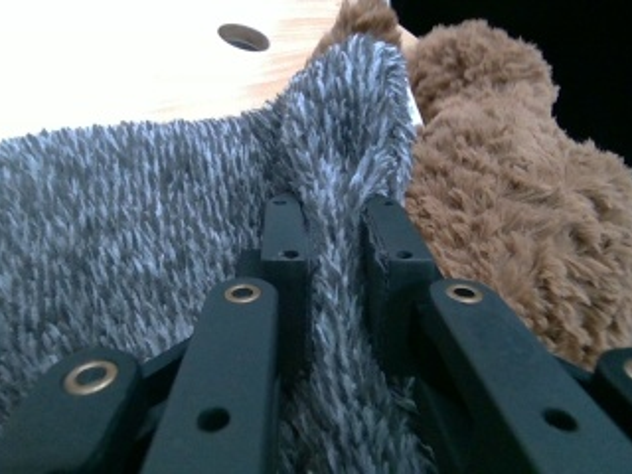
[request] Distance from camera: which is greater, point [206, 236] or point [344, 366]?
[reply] Point [206, 236] is more distant.
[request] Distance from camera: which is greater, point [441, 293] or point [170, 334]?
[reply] Point [170, 334] is more distant.
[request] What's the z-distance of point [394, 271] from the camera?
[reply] Looks like 84 millimeters.
